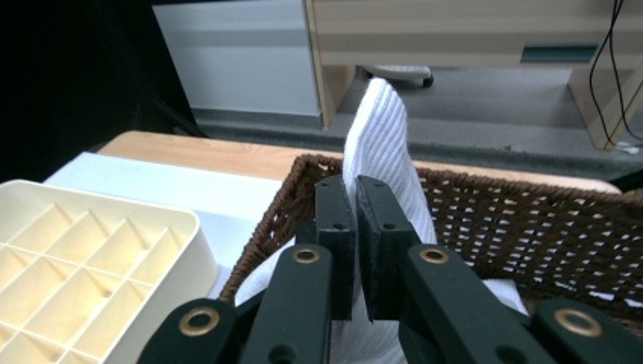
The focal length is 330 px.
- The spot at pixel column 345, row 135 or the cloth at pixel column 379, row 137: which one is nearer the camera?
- the cloth at pixel column 379, row 137
